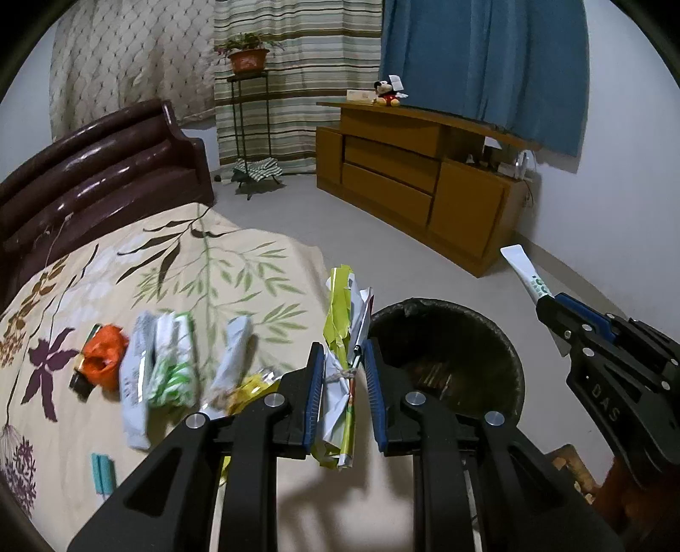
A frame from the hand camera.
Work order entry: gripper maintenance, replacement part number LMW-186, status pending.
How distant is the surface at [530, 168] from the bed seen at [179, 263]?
About 1.65 m apart.
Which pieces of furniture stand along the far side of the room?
A dark sofa, a plant stand and a wooden cabinet
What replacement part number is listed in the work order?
LMW-186
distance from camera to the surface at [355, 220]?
About 1.54 m from the camera.
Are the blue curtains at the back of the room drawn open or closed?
Closed
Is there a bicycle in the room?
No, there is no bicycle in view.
